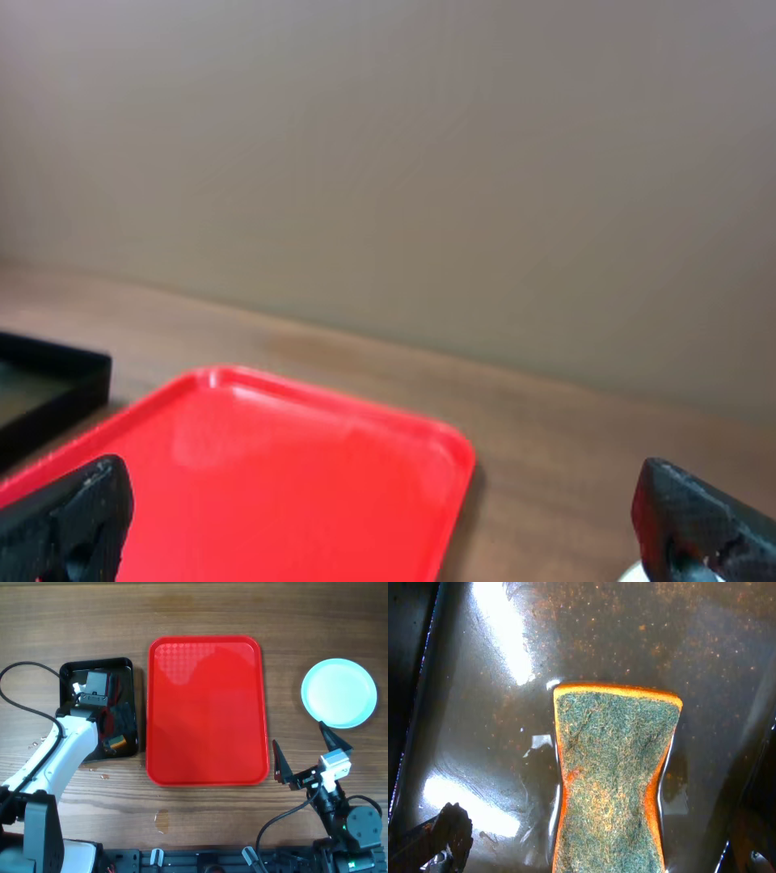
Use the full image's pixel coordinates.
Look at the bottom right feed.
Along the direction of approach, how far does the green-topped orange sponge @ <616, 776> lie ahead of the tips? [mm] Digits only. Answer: 23
